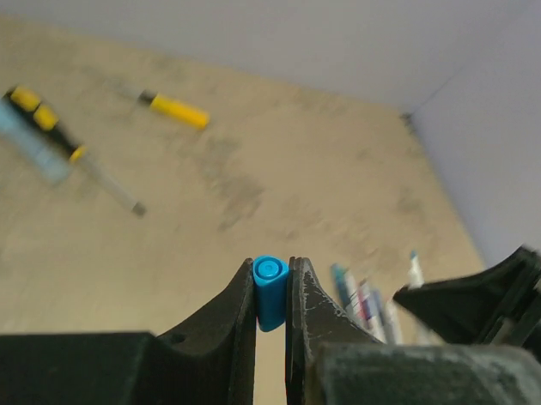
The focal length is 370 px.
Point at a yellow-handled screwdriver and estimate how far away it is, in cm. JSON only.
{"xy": [25, 100], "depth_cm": 40.8}
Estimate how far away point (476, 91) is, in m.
0.862
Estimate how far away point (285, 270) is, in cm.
12.2
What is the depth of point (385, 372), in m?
0.033
